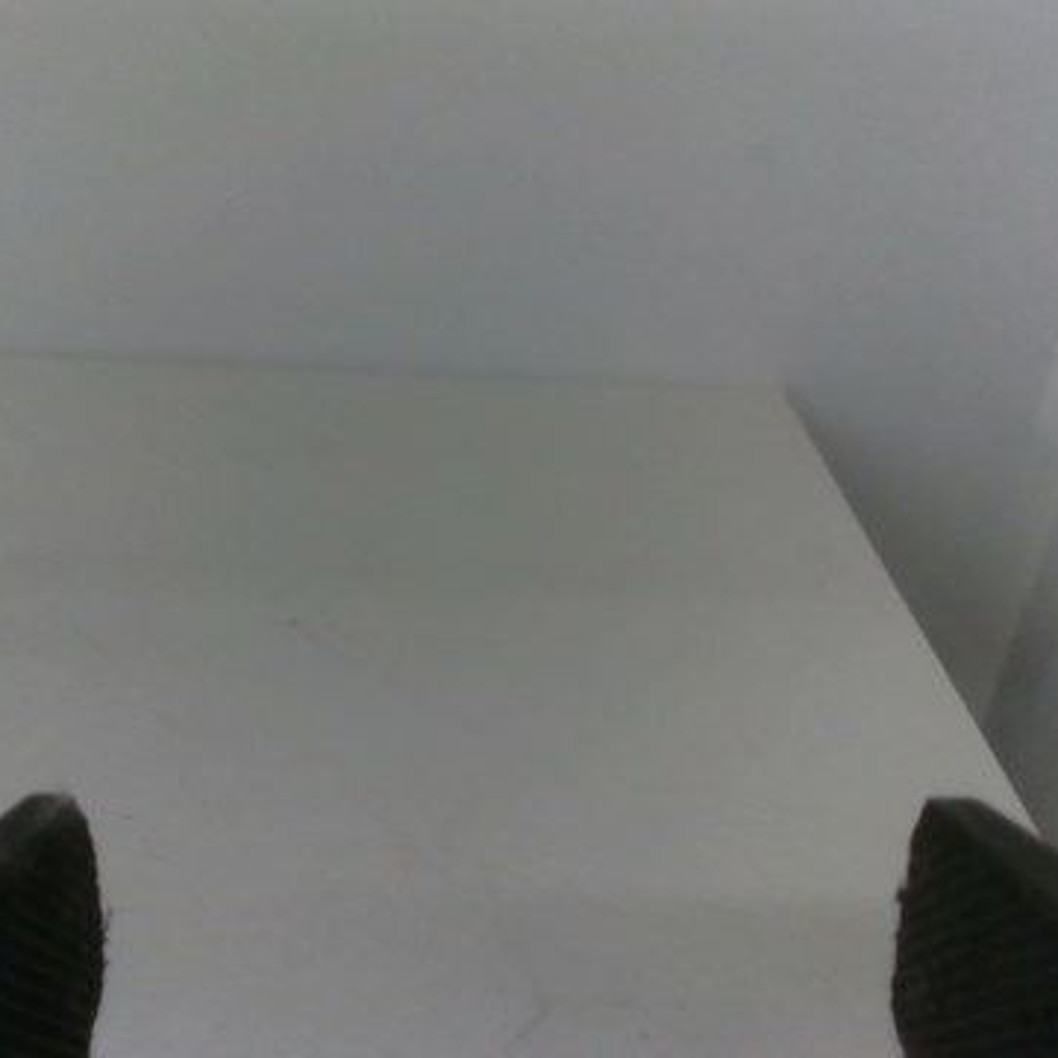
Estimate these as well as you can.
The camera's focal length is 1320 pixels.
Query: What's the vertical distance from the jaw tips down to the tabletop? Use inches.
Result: approx. 7.3 inches
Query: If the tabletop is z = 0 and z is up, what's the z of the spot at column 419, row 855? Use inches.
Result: approx. 0.0 inches
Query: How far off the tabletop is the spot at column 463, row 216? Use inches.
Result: approx. 3.1 inches
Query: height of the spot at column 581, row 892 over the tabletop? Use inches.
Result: approx. 0.0 inches
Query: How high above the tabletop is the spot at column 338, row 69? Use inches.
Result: approx. 5.6 inches
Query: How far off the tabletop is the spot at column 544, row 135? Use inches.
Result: approx. 4.6 inches
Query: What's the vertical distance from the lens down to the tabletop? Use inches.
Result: approx. 10.8 inches
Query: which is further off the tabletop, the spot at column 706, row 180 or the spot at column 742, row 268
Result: the spot at column 706, row 180
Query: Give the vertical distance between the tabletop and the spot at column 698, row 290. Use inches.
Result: approx. 1.8 inches
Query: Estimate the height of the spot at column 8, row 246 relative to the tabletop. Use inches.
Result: approx. 2.0 inches
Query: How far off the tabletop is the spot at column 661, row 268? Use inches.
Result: approx. 2.3 inches
